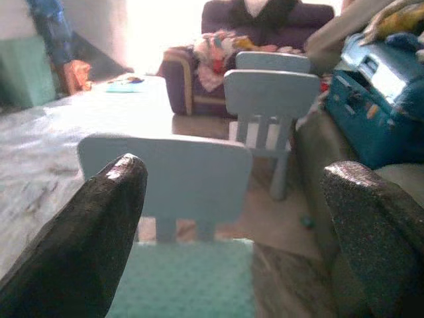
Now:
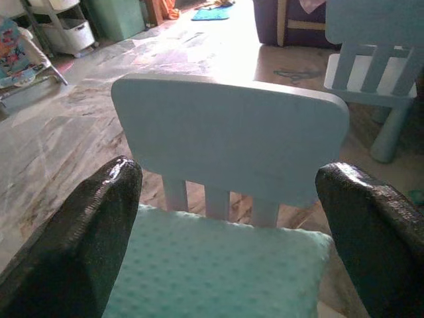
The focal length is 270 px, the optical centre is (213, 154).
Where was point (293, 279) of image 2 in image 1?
[233, 267]
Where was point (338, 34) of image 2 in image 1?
[234, 106]
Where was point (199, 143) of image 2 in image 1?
[153, 183]
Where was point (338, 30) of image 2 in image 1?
[234, 105]
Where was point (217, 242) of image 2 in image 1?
[176, 254]
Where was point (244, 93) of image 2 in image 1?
[187, 144]
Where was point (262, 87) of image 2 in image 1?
[198, 140]
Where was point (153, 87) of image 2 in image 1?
[118, 142]
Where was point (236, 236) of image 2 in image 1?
[189, 248]
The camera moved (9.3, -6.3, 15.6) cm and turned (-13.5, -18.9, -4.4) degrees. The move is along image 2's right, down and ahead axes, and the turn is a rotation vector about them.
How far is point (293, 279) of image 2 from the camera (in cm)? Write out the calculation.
Match in image 1: (233, 267)
Lens distortion: small
Corrected for the turn = (233, 267) rotated by (13.5, 18.9, 4.4) degrees = (317, 208)
Parallax in y = 208 - 279 = -71 px
Pixels from centre = 208 - 154 = 54 px
Depth = (focal length * move down - pixels from centre * move ahead) / parallax = (270 * (-6.3) - 54 * 15.6) / (-71) = (-1701 - 842.4) / (-71) = -2543.4 / (-71) = 35.8 cm
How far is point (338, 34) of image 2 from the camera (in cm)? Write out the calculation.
Match in image 1: (234, 106)
Lens distortion: small
Corrected for the turn = (234, 106) rotated by (13.5, 18.9, 4.4) degrees = (343, 34)
Parallax in x = 343 - 338 = 5 px, too small to triangulate
Depth ≈ 80.8 cm
